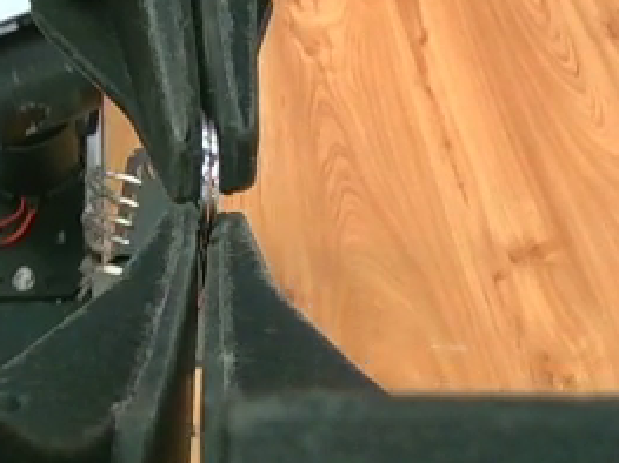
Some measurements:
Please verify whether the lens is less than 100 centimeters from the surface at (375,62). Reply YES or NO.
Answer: YES
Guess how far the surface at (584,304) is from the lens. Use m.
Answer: Approximately 0.616 meters.
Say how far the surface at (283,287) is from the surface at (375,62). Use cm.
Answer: I'd say 22.3 centimeters.
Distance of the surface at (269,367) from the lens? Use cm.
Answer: Maybe 8.6 centimeters.
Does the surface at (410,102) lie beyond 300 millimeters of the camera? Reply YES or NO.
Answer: YES
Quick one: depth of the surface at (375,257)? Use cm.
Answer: Looks like 61.7 centimeters.
